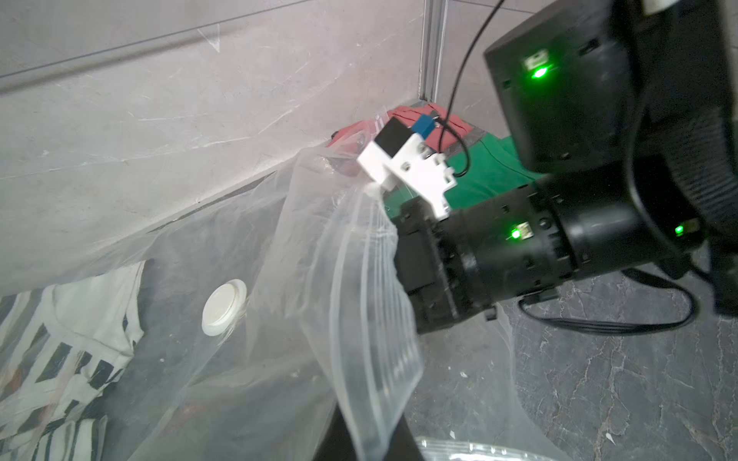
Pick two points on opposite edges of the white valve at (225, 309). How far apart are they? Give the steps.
Physical span ≈ 4.9 cm
Edges: (209, 296), (238, 319)
Apparent span = √((238 - 209)² + (319 - 296)²) = 37 px
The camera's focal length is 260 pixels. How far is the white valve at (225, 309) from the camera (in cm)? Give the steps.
Depth = focal length × physical span / apparent span = 260 × 4.9 / 37 = 34.4 cm
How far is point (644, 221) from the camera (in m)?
0.109
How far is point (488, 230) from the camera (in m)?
0.141
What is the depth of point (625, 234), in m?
0.117
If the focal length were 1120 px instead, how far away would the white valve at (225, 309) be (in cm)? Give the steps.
Depth = focal length × physical span / apparent span = 1120 × 4.9 / 37 = 148.3 cm
